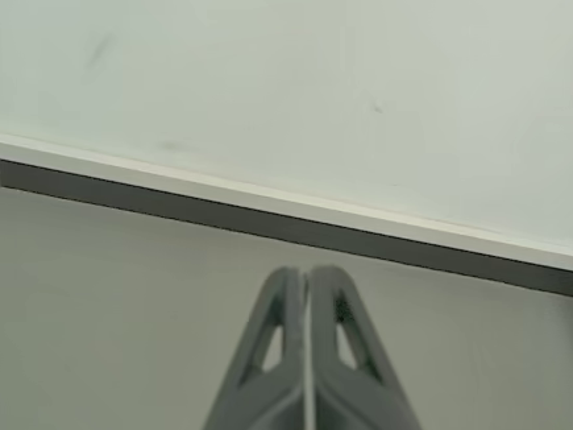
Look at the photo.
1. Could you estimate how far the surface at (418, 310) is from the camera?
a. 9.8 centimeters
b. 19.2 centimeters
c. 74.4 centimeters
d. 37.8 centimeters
c
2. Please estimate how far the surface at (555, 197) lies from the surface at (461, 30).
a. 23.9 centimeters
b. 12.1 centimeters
a
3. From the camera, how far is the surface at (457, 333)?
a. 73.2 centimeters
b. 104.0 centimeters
a
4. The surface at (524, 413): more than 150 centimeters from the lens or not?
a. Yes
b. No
b
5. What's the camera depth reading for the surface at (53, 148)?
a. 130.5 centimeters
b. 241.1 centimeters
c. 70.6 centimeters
c
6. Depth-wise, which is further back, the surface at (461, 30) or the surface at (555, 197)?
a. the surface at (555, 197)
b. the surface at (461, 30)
a
